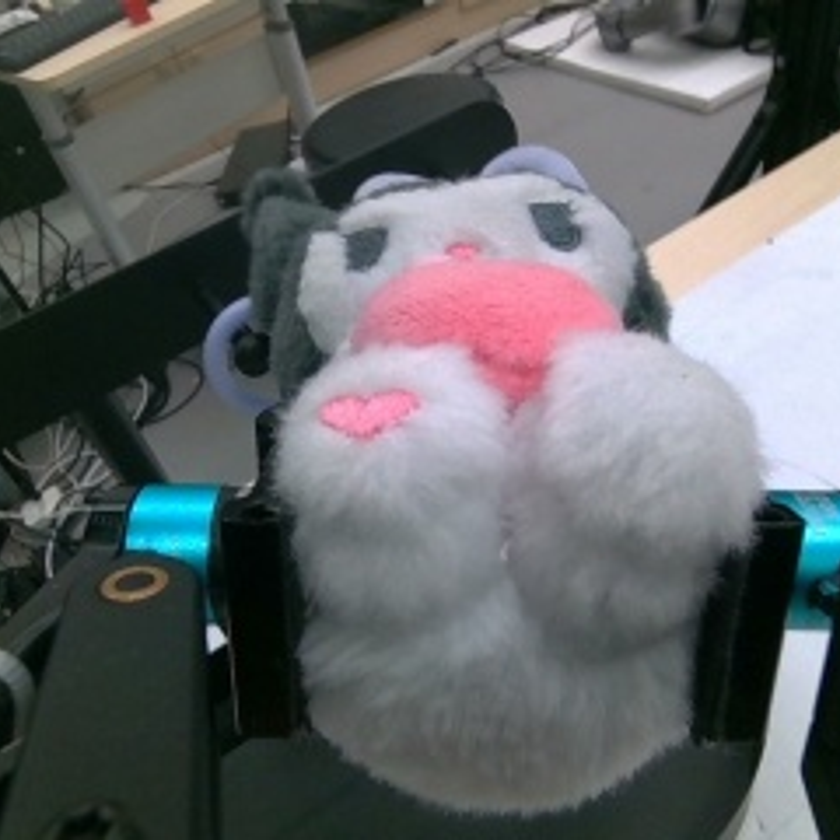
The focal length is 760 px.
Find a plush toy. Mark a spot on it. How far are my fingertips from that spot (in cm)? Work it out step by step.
Where the fingertips would meet: at (472, 462), depth ≈ 11.2 cm
Plush toy: at (519, 470), depth ≈ 6.5 cm
Ahead = object depth − fingertip depth = 6.5 − 11.2 = -4.7 cm
Right of the fingertips ≈ 0.0 cm
Down from the fingertips ≈ -0.2 cm
Straight-line distance = √(ahead² + right² + down²) = √((-4.7)² + 0.0² + (-0.2)²) = 4.7 cm
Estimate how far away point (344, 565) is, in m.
0.065
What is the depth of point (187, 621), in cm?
6.6
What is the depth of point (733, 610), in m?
0.072
